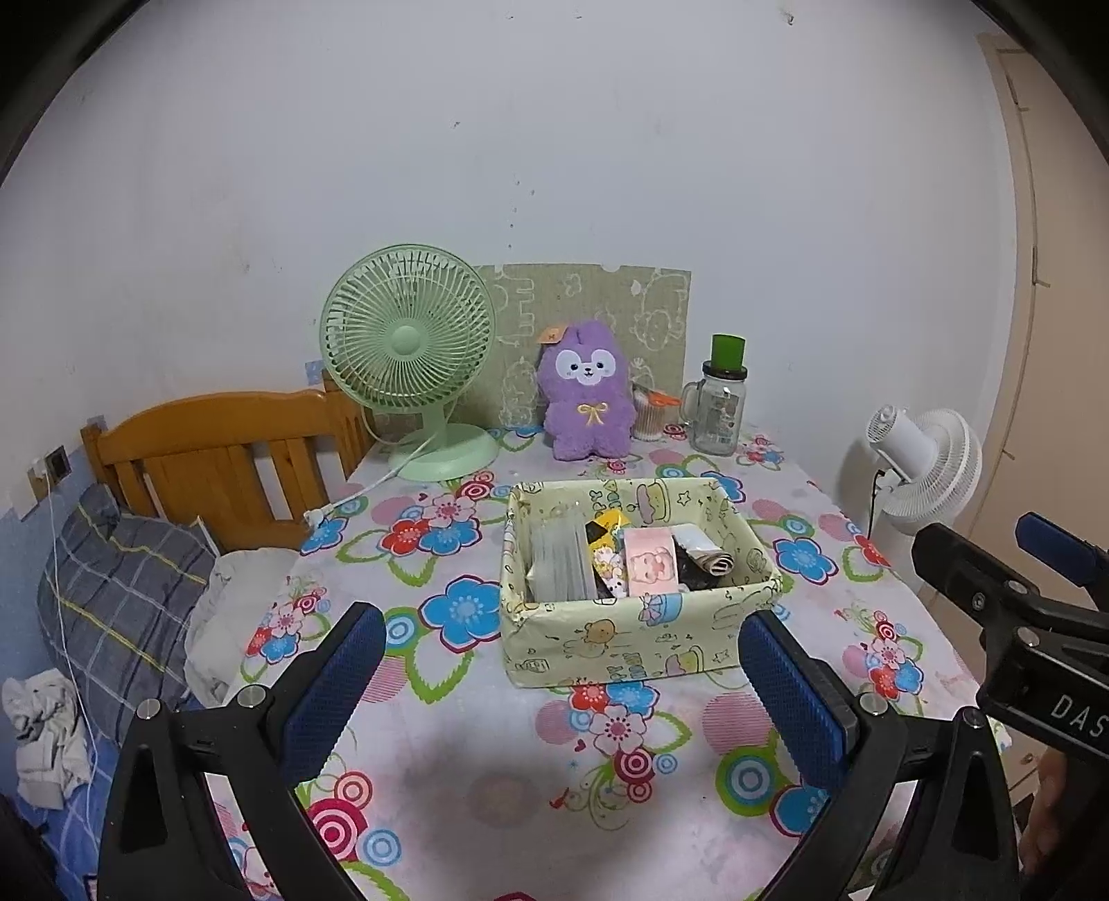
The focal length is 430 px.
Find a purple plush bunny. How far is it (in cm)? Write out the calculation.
Position in the image: (583, 370)
Endpoints: (545, 396), (628, 385)
Size in pixels = sqrt((628 - 545)^2 + (396 - 385)^2) = 84 px
Physical size: about 12.7 cm
Distance from the camera = focal length * physical size / size in pixels = 430 * 12.7 / 84 = 65.0 cm
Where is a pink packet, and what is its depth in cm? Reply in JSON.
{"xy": [649, 549], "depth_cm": 32.0}
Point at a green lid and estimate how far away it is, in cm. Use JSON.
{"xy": [726, 345], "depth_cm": 57.4}
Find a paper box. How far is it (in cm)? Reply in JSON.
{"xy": [610, 640], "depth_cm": 26.2}
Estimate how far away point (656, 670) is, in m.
0.293
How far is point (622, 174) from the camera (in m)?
0.543
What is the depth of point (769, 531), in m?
0.470
